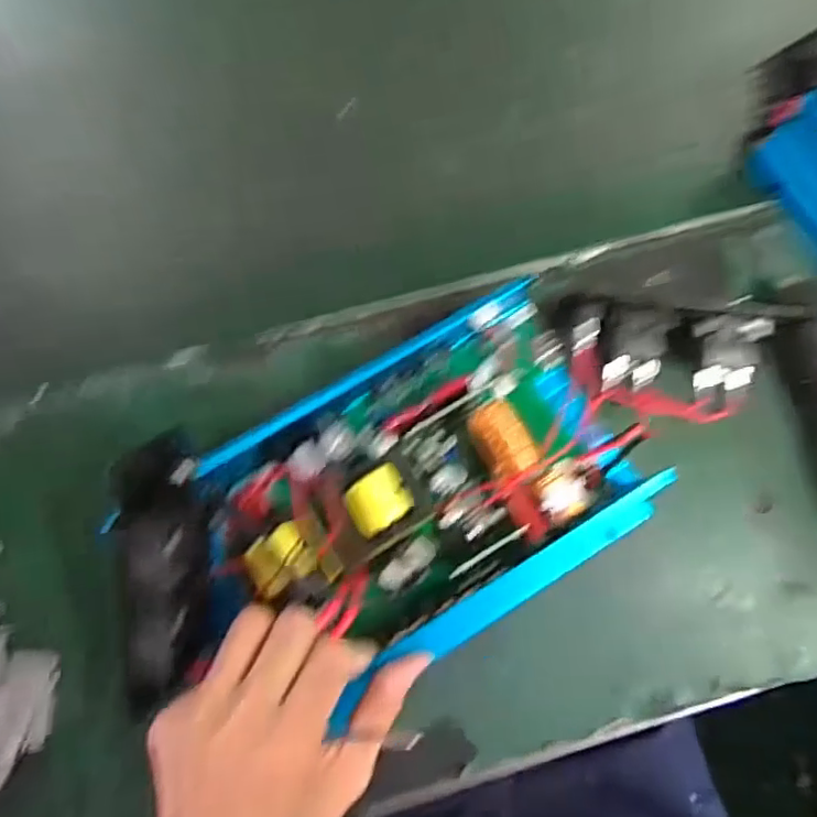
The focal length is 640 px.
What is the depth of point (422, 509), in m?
0.29
